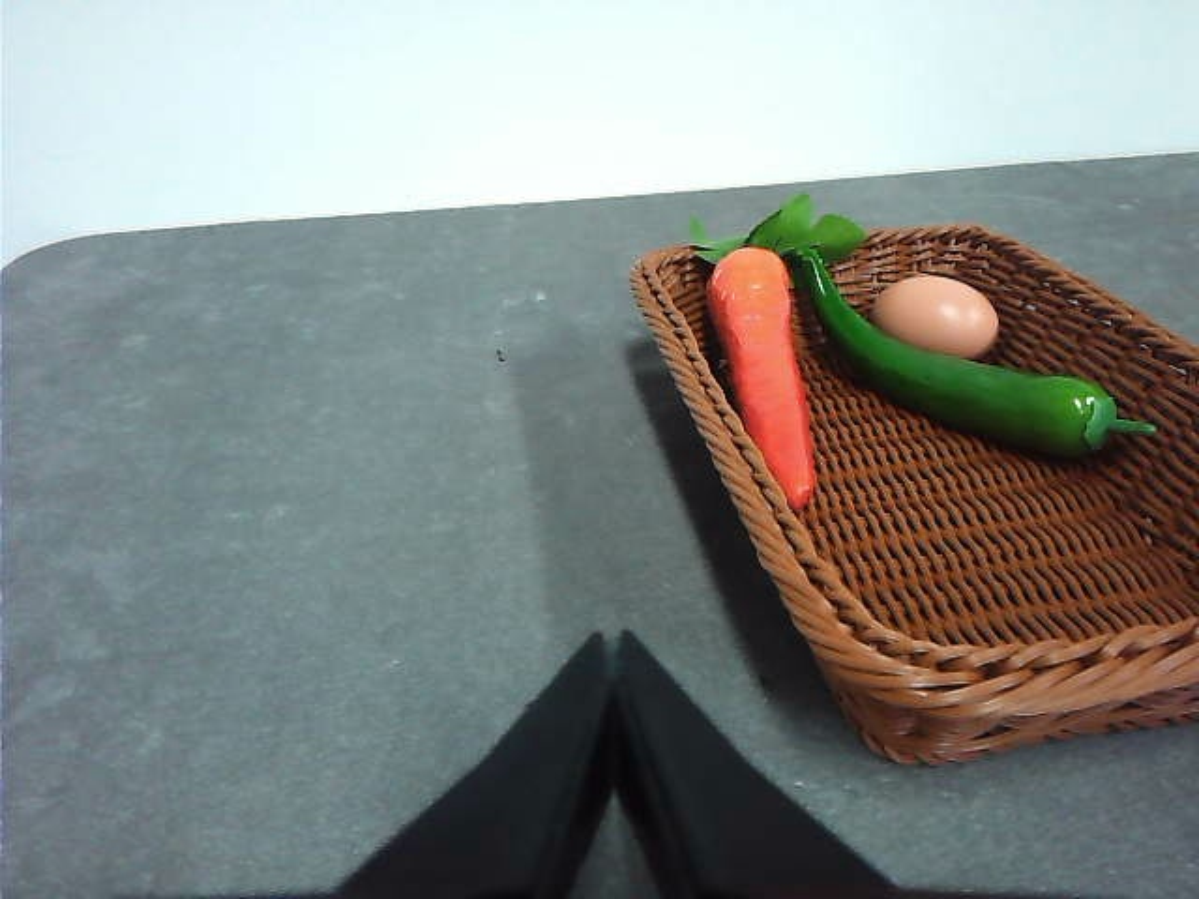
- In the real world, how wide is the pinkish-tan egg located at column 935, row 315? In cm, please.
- Somewhere near 5.8 centimetres.
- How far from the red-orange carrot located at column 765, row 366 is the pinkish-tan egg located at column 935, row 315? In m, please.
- Close to 0.105 metres.
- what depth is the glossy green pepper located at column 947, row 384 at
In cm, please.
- That's 37.1 centimetres.
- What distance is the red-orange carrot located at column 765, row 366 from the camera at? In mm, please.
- Its depth is about 357 millimetres.
